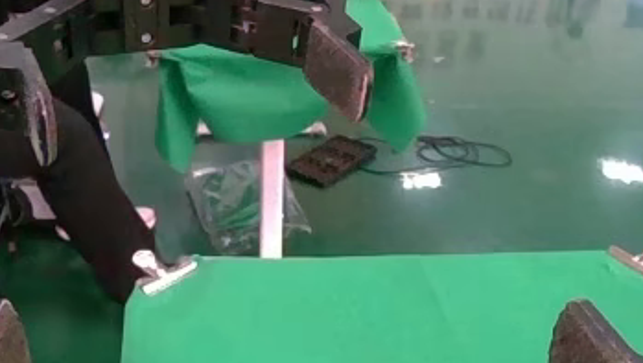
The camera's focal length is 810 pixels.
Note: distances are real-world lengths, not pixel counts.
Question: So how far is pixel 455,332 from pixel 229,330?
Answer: Straight line: 8.5 inches.

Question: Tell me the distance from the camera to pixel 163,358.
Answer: The depth is 28.3 inches.

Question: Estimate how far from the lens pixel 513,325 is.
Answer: I'd say 31.1 inches.

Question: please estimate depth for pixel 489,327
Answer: 30.8 inches from the camera.

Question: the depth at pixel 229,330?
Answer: Close to 29.9 inches.

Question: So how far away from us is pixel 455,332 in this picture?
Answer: The depth is 30.4 inches.

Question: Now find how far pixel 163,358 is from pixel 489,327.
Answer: Roughly 12.3 inches in a straight line.

